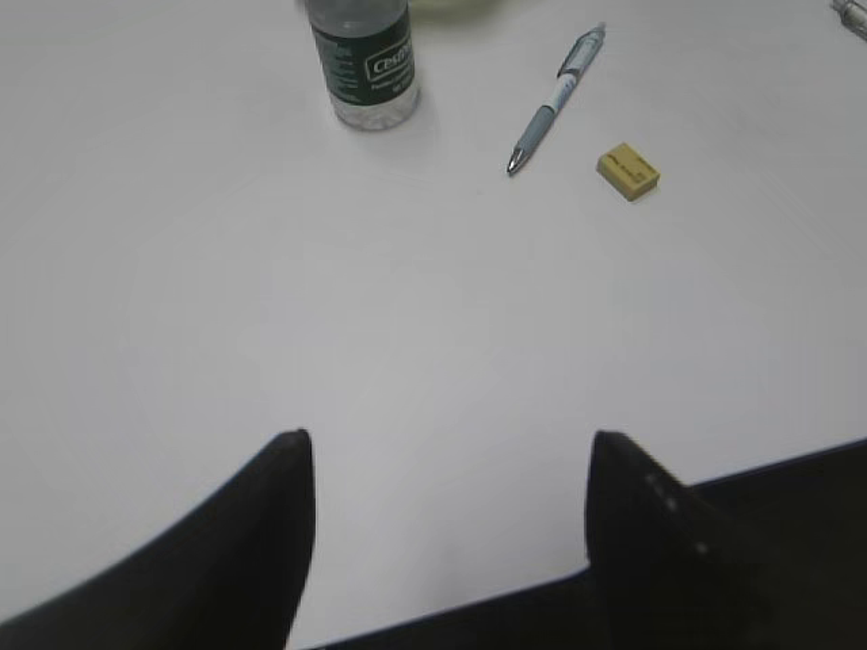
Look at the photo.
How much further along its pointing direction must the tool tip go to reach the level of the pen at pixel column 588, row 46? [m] approx. 0.388 metres
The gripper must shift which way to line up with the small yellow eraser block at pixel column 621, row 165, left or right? right
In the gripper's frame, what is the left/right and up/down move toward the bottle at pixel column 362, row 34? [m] left by 0.044 metres; up by 0.080 metres
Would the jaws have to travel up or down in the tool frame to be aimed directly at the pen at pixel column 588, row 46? up
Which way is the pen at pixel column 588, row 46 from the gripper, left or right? right
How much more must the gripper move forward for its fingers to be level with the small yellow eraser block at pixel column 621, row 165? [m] approx. 0.307 metres
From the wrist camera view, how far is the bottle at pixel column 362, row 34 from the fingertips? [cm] approx. 31.4 centimetres
